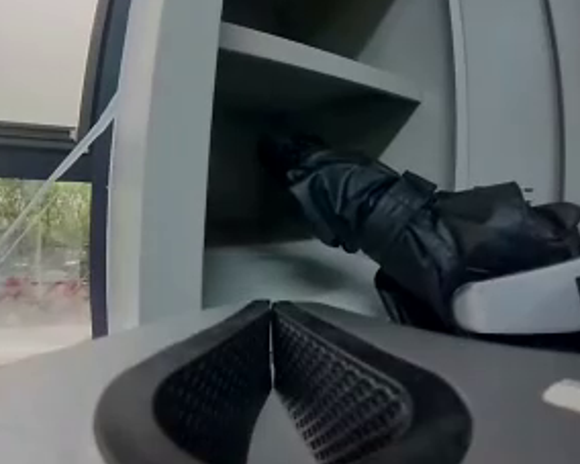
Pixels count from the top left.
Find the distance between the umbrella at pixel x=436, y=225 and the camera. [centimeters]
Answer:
The umbrella at pixel x=436, y=225 sits about 16.8 cm away.
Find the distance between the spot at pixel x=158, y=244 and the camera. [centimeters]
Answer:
The spot at pixel x=158, y=244 sits about 13.2 cm away.
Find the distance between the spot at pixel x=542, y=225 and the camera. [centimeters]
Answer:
The spot at pixel x=542, y=225 sits about 14.1 cm away.
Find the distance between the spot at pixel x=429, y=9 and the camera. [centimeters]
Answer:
The spot at pixel x=429, y=9 sits about 27.8 cm away.
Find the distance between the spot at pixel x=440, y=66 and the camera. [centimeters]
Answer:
The spot at pixel x=440, y=66 sits about 28.6 cm away.
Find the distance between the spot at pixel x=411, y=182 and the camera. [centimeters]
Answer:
The spot at pixel x=411, y=182 sits about 18.7 cm away.
